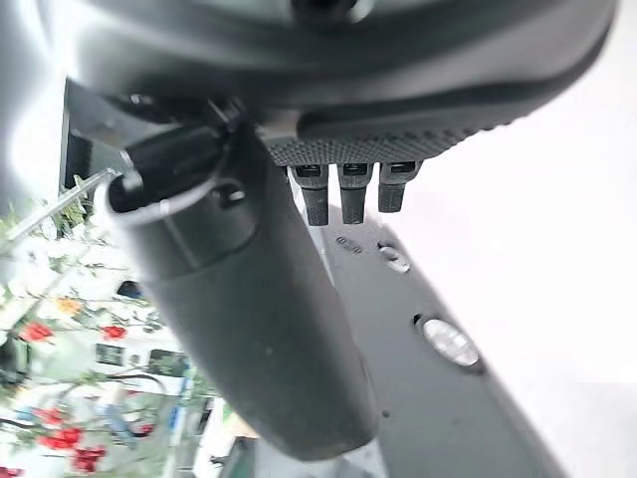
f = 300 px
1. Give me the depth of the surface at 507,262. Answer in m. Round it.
0.70 metres
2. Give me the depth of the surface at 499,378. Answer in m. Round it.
0.64 metres
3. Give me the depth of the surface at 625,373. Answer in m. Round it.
0.46 metres
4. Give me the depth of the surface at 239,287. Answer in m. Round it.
0.06 metres
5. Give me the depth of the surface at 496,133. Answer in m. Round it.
0.85 metres
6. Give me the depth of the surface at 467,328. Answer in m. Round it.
0.74 metres
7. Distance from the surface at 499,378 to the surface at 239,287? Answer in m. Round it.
0.76 metres
